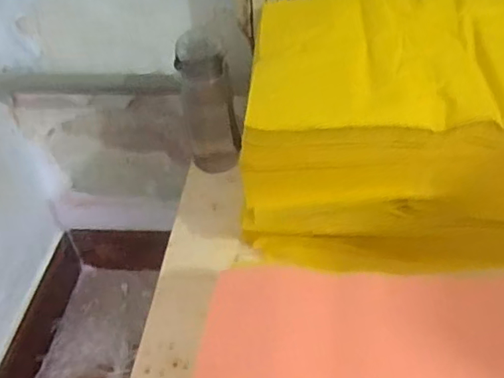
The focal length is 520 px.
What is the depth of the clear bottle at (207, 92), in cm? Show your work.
Edges: (192, 28), (220, 173)
True size ≈ 20.2 cm
Size in pixels = √((220 - 192)² + (173 - 28)²) = 148 px
Depth = focal length · true size / size in pixels = 520 · 20.2 / 148 = 71.0 cm
